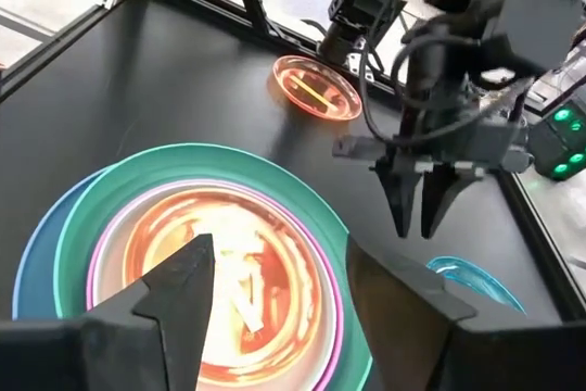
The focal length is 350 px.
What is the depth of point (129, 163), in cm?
29.7
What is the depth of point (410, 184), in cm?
34.2
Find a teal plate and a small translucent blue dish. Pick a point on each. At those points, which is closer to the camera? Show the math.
Teal plate: pixel (177, 162), depth ≈ 31.9 cm
Small translucent blue dish: pixel (455, 267), depth ≈ 42.7 cm
Compare the depths: 31.9 < 42.7
Answer: teal plate
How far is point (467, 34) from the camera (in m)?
0.289
